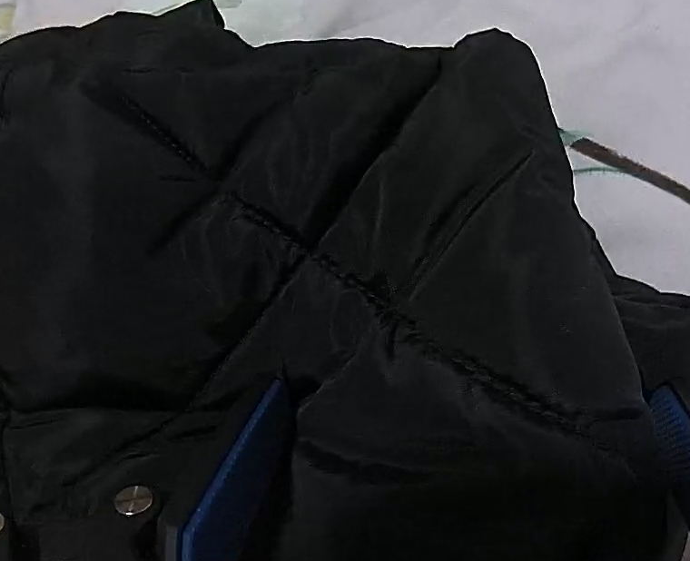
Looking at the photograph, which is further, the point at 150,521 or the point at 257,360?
the point at 257,360

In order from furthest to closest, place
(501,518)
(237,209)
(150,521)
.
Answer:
(237,209) > (501,518) > (150,521)

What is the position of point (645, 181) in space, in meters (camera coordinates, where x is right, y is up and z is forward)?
(0.087, 0.029, 0.144)

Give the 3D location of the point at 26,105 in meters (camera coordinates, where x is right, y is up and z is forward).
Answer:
(-0.104, 0.051, 0.150)

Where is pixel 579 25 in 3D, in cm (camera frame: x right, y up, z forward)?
(7.8, 8.9, 16.7)

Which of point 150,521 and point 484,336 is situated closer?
point 150,521

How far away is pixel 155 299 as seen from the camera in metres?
0.143

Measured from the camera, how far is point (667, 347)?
0.107m

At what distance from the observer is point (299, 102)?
14.1 centimetres

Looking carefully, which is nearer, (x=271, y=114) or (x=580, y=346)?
(x=580, y=346)

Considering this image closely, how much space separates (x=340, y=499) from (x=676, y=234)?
0.375ft

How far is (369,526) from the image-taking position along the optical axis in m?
0.106

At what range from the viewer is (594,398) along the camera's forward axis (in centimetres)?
10.0

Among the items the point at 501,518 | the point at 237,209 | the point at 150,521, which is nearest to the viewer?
the point at 150,521

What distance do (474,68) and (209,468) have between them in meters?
0.106

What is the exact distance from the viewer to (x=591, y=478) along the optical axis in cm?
9.6

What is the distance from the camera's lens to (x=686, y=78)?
144 mm

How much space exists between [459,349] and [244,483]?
50 mm

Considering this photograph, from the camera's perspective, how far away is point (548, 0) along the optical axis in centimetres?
17.7

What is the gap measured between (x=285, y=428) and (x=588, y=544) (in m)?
0.066

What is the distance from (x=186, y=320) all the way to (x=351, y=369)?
0.159 ft

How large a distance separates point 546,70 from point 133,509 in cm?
17.1

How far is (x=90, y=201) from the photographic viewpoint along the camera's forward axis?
0.144m
